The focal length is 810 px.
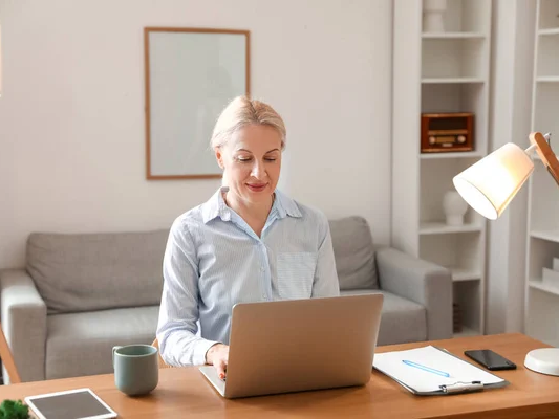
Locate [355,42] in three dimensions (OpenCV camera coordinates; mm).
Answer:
(433, -959, 4670)

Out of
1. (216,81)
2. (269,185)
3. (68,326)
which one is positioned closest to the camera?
(269,185)

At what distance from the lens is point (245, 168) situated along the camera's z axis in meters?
2.22

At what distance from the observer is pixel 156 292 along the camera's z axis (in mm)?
4098

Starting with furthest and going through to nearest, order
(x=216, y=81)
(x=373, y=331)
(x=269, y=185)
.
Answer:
(x=216, y=81), (x=269, y=185), (x=373, y=331)

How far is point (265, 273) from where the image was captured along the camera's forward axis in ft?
7.48

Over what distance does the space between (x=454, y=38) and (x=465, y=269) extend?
1.36 metres

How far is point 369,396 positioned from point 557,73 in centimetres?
304

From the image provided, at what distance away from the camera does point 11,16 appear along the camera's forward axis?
13.1 ft

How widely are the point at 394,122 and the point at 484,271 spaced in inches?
39.7

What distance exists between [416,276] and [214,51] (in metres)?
1.59

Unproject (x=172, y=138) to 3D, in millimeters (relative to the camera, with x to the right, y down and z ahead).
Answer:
(-570, -377, 4329)

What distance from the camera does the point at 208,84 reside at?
171 inches

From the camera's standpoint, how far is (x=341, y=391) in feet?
6.00

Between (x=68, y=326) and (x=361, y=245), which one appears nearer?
(x=68, y=326)

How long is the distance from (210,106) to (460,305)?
1926 millimetres

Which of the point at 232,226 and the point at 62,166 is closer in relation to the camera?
the point at 232,226

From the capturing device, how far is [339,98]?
4673 mm

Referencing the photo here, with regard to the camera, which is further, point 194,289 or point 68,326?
point 68,326

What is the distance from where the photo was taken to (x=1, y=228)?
4092 millimetres

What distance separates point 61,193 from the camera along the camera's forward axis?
4.18m

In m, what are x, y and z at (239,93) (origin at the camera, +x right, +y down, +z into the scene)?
(-0.22, -0.63, 4.42)

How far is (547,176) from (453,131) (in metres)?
0.58
